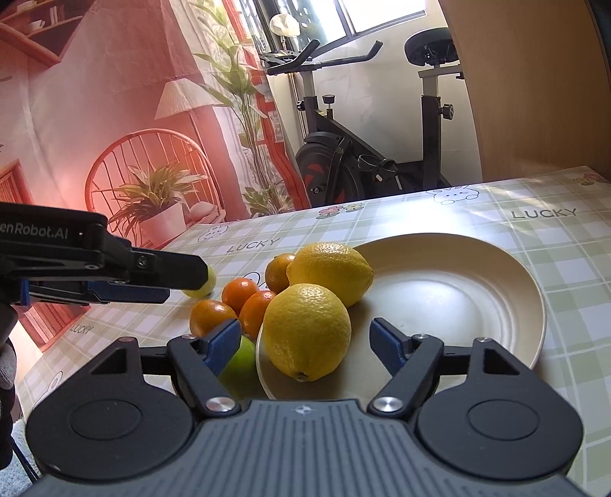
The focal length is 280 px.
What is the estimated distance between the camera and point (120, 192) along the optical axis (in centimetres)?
64.3

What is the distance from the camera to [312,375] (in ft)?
0.49

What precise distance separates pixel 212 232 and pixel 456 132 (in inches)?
41.84

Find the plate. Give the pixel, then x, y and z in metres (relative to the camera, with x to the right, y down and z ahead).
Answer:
(477, 268), at (0.137, 0.012, 0.193)

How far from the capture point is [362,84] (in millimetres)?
1189

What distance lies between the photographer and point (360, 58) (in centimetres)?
103.6

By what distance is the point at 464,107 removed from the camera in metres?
0.94

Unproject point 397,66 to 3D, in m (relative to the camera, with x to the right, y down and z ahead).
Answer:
(0.414, -0.804, 1.003)

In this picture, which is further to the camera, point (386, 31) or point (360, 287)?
point (386, 31)

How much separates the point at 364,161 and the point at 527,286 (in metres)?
0.78

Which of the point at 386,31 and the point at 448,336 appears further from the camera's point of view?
the point at 386,31

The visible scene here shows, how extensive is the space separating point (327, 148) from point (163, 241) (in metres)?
0.79

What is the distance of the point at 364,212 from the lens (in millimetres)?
407

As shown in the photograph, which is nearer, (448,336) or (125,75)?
(448,336)

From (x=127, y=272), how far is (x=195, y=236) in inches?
20.02

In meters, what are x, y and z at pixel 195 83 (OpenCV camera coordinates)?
(-0.348, -0.552, 0.774)

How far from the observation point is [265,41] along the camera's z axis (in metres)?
1.43

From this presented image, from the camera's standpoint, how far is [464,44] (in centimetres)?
35.5
